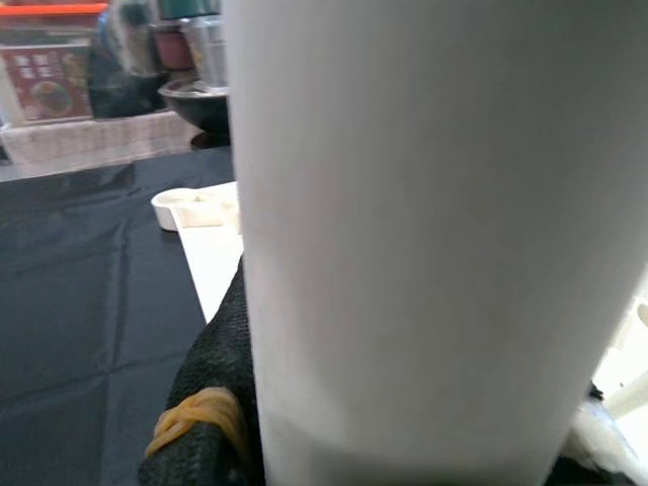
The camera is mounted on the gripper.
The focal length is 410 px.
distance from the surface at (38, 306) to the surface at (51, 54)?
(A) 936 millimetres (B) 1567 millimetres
A

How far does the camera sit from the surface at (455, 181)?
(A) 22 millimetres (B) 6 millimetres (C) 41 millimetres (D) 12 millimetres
C

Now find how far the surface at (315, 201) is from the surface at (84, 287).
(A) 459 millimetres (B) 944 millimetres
A

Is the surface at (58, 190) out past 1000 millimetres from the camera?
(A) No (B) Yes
A

